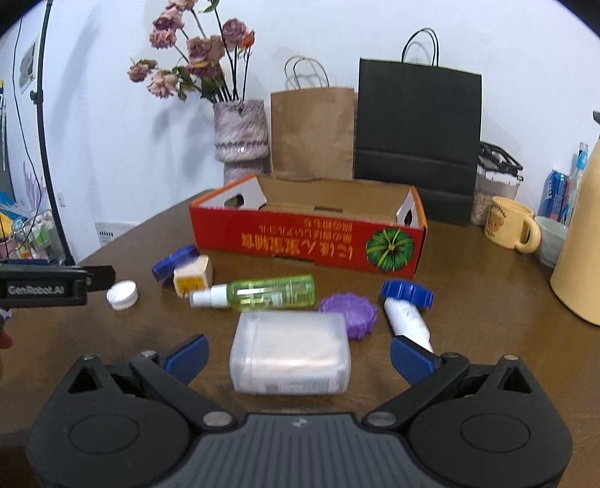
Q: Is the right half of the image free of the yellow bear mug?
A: no
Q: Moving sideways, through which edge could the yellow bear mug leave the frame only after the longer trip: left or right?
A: left
